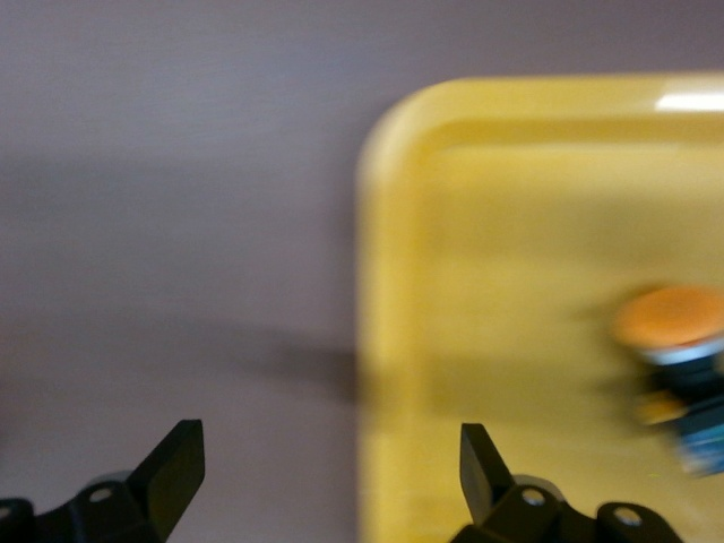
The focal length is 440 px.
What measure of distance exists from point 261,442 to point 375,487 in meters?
0.073

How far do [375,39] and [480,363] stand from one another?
16.1cm

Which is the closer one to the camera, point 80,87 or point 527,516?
point 527,516

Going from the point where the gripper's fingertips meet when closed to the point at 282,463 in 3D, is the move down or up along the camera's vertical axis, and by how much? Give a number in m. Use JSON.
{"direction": "down", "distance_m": 0.051}

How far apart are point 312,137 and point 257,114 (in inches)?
1.13

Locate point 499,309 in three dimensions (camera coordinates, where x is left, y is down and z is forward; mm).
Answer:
(-66, 18, 214)

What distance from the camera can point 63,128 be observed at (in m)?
0.220

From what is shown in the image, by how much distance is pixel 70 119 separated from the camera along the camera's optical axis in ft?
0.716

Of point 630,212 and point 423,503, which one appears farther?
point 423,503

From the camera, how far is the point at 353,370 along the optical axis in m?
0.233

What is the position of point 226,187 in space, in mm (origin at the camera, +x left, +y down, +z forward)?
(69, -43, 217)

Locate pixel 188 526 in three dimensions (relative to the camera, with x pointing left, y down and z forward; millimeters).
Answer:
(113, 162, 277)

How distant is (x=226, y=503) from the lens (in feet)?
0.880

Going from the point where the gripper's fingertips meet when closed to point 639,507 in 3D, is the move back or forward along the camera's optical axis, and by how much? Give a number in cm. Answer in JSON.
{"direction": "back", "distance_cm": 6.6}

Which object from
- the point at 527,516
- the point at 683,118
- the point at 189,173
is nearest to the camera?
the point at 527,516

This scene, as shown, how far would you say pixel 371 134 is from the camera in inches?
7.92

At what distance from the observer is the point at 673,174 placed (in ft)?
0.622

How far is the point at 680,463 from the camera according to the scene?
223 mm

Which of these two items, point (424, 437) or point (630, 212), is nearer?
point (630, 212)

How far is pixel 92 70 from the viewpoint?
8.30 inches

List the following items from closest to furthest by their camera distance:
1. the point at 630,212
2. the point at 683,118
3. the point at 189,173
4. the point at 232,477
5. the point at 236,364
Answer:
the point at 683,118 < the point at 630,212 < the point at 189,173 < the point at 236,364 < the point at 232,477

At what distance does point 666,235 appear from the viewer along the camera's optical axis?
196 mm

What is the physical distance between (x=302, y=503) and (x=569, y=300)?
191 mm

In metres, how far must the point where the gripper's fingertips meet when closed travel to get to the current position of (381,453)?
0.064

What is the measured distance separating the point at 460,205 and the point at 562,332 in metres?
0.080

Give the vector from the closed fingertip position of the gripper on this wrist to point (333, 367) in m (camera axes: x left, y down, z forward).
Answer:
(0.006, -0.010, 0.070)

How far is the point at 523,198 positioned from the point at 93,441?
28.6 cm
